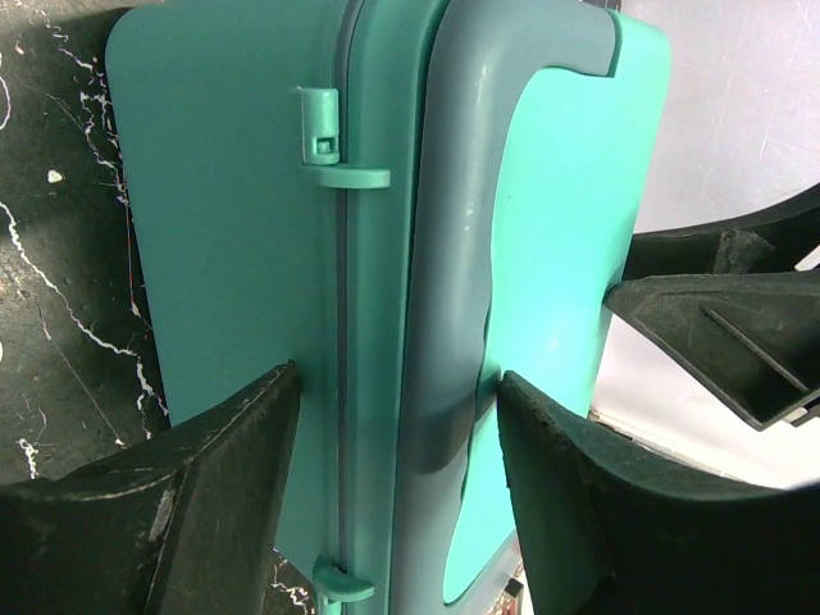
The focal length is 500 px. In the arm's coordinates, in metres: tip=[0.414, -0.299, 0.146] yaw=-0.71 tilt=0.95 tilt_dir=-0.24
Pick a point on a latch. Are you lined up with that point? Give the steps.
Latch: at (320, 101)
Going straight down, the gripper lands at: (394, 374)
Offset right in the picture ≈ -0.021 m
Offset up in the picture ≈ 0.077 m
Picture right, in the arm's axes = (cos(yaw), sin(yaw)) = (cos(-0.71), sin(-0.71)) = (0.758, -0.652)
Picture up, in the arm's axes = (-sin(yaw), cos(yaw)) = (0.652, 0.758)
Move = offset right × picture right + offset up × picture up = -0.021 × (0.758, -0.652) + 0.077 × (0.652, 0.758) = (0.034, 0.072) m
Goal = tip + move = (0.414, -0.299) + (0.034, 0.072) = (0.448, -0.227) m
Distance to move = √(0.034² + 0.072²) = 0.080 m
Lined up (within 0.02 m)? 0.080 ≥ 0.02, so no
